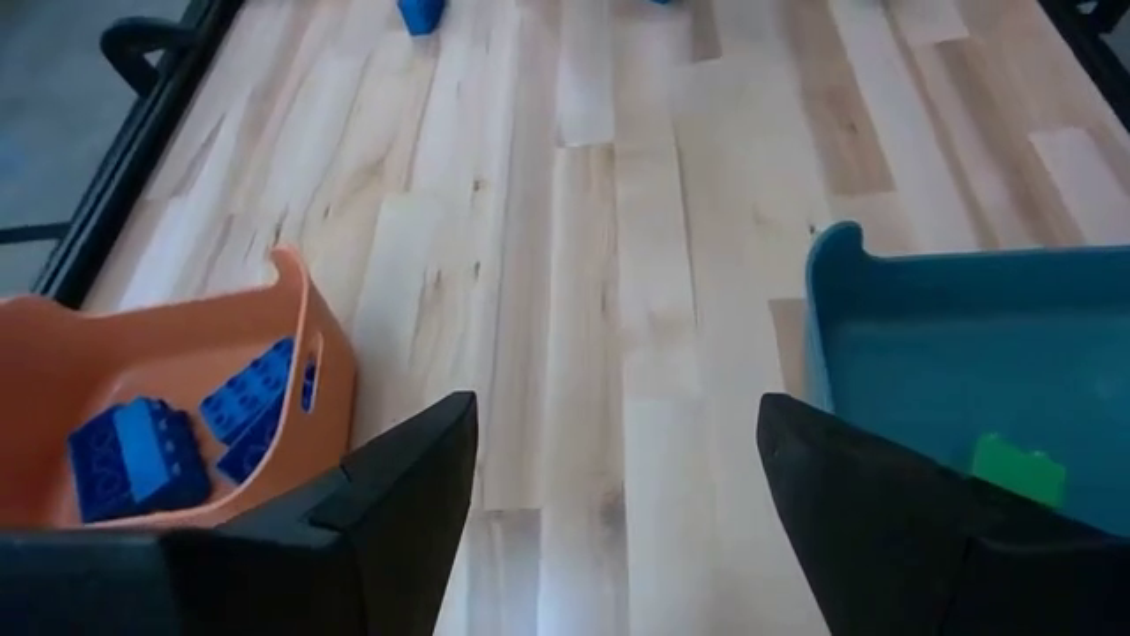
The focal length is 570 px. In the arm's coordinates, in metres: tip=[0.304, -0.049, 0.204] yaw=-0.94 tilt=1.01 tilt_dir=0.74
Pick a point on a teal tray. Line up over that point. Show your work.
Teal tray: at (919, 301)
Going straight down, the gripper lands at: (666, 616)
Gap right in the image ≈ 0.148 m
Gap up in the image ≈ 0.140 m
Image right, in the arm's axes = (cos(yaw), sin(yaw)) = (cos(-0.94), sin(-0.94)) = (0.590, -0.808)
Image up, in the arm's axes = (-sin(yaw), cos(yaw)) = (0.808, 0.590)
Move = gap right × image right + gap up × image up = 0.148 × (0.590, -0.808) + 0.140 × (0.808, 0.590) = (0.200, -0.037) m
Goal = tip + move = (0.304, -0.049) + (0.200, -0.037) = (0.504, -0.086) m
Length of the move = √(0.200² + (-0.037)²) = 0.203 m
Lined up before the move (within 0.02 m)? 0.203 ≥ 0.02, so no
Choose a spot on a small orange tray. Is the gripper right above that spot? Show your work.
Small orange tray: at (177, 336)
Going straight down, the gripper lands at: (666, 616)
Gap right in the image ≈ -0.291 m
Gap up in the image ≈ 0.159 m
Image right, in the arm's axes = (cos(yaw), sin(yaw)) = (cos(-0.94), sin(-0.94)) = (0.590, -0.808)
Image up, in the arm's axes = (-sin(yaw), cos(yaw)) = (0.808, 0.590)
Move = gap right × image right + gap up × image up = -0.291 × (0.590, -0.808) + 0.159 × (0.808, 0.590) = (-0.043, 0.329) m
Goal = tip + move = (0.304, -0.049) + (-0.043, 0.329) = (0.261, 0.280) m
Length of the move = √((-0.043)² + 0.329²) = 0.332 m
Lined up (within 0.02 m)? 0.332 ≥ 0.02, so no
